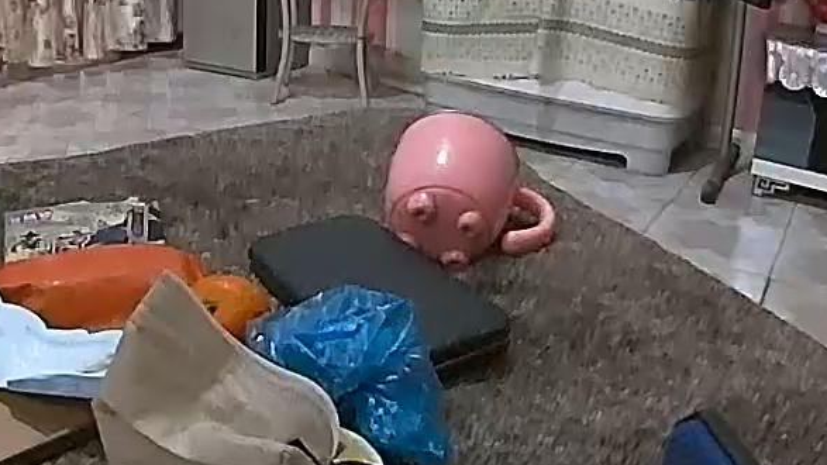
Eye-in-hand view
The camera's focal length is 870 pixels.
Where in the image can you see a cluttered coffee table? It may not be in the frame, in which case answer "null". null
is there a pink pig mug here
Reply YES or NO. YES
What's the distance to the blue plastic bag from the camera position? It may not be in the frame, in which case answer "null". 329 mm
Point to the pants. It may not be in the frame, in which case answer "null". null
